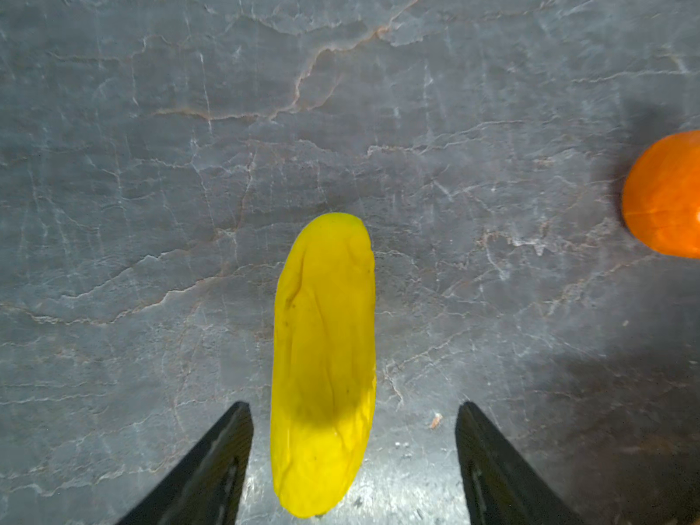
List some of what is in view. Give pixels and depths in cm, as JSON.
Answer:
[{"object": "yellow fruit", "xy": [324, 363], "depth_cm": 11.7}]

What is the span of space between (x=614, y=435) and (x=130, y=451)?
26.4 centimetres

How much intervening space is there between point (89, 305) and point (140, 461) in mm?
83

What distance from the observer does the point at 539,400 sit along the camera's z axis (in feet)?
0.543

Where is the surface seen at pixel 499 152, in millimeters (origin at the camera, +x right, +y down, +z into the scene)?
(87, -60, 169)

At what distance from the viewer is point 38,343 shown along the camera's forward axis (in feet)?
0.523

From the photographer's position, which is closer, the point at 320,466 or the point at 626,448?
the point at 320,466

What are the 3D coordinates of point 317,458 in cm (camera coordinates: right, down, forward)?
(-1.3, 7.1, 11.7)

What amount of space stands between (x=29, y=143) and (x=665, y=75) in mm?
372

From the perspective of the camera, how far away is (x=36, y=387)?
0.521 feet

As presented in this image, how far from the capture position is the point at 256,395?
16.2cm

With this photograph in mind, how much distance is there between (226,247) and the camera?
0.163 metres

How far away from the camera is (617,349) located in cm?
16.8

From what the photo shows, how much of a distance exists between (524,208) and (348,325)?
0.405 feet

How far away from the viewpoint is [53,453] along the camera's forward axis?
0.158 meters

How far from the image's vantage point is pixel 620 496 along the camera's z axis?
0.538ft

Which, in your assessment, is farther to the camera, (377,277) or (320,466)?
(377,277)
